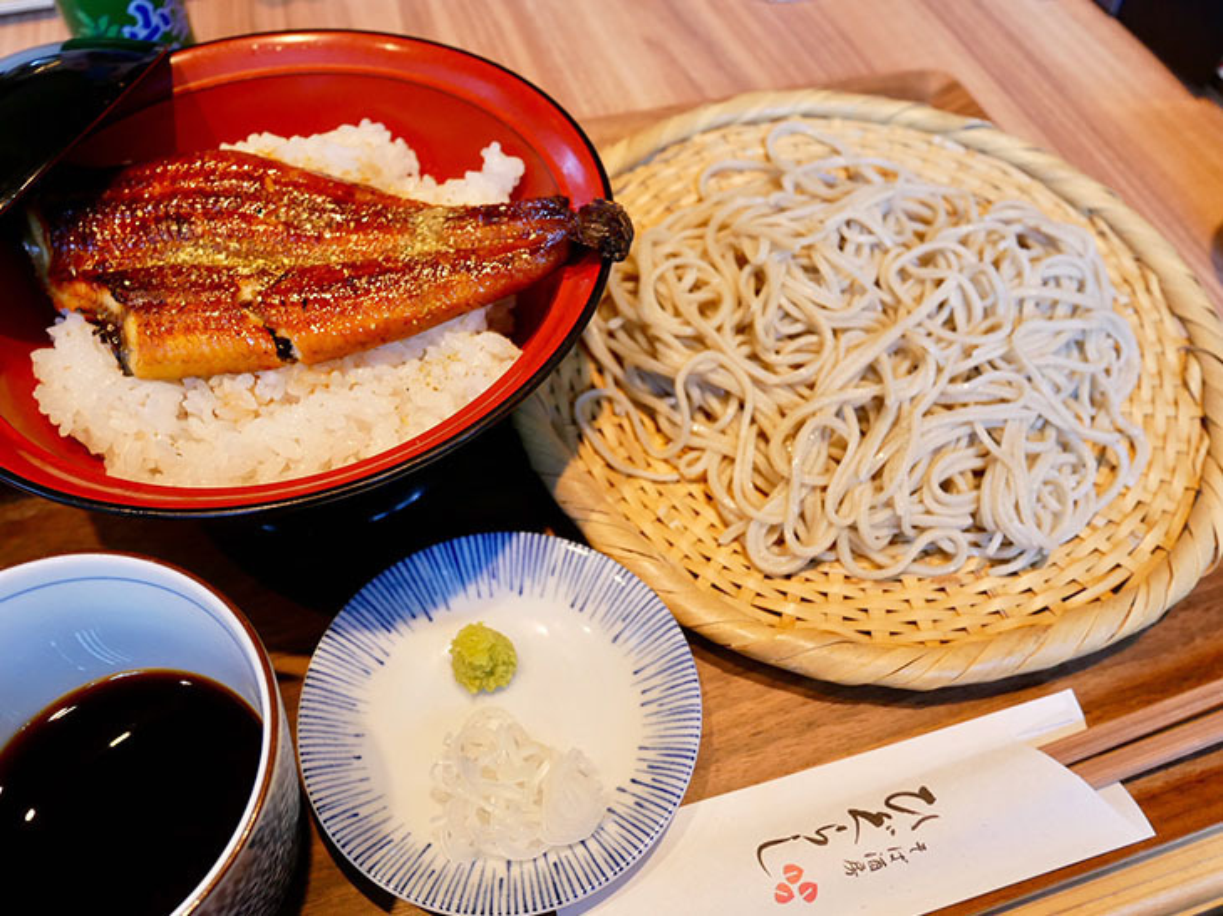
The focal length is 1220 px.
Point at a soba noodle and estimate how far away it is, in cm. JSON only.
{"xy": [866, 365], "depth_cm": 35.5}
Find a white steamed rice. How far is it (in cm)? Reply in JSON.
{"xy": [292, 392], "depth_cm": 30.4}
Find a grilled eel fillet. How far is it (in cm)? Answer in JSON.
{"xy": [285, 262], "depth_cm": 30.4}
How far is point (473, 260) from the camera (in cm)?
30.0
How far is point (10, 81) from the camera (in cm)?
28.9
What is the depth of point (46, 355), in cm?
30.3
